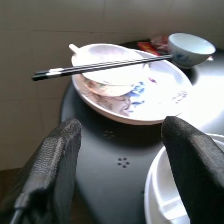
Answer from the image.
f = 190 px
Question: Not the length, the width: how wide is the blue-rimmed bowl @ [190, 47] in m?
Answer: about 0.098 metres

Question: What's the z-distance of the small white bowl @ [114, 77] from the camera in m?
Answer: about 0.315 metres

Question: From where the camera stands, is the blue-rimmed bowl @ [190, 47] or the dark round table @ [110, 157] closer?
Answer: the dark round table

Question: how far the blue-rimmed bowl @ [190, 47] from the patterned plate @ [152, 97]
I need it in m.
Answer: about 0.180 metres

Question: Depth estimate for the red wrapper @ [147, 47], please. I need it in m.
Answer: about 0.489 metres

